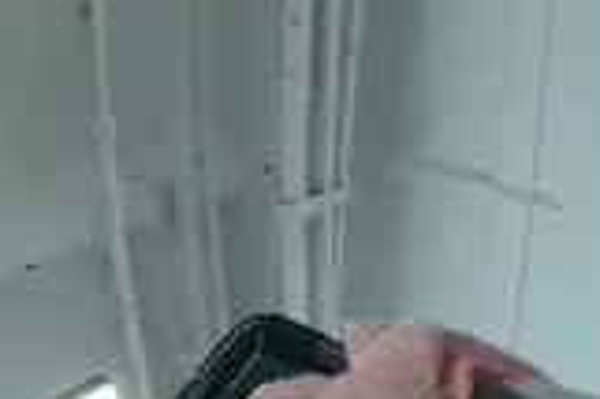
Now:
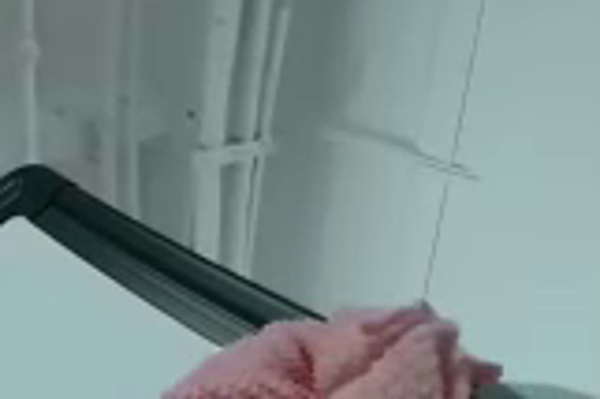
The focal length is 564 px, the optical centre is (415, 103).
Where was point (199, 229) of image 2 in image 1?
[286, 282]
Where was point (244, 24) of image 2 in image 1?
[314, 75]
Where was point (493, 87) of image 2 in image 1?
[570, 112]
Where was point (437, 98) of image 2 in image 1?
[513, 129]
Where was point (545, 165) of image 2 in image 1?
out of view
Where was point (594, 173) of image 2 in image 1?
out of view
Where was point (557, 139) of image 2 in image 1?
out of view
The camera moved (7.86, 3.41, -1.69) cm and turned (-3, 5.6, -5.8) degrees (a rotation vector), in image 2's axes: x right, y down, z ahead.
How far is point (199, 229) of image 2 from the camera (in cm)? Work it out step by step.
Match in image 1: (286, 282)
Lens distortion: too large to triangulate
Estimated depth ~ 211.5 cm
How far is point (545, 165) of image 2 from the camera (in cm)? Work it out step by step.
Match in image 1: out of view, so can't triangulate
Estimated depth ~ 222.9 cm
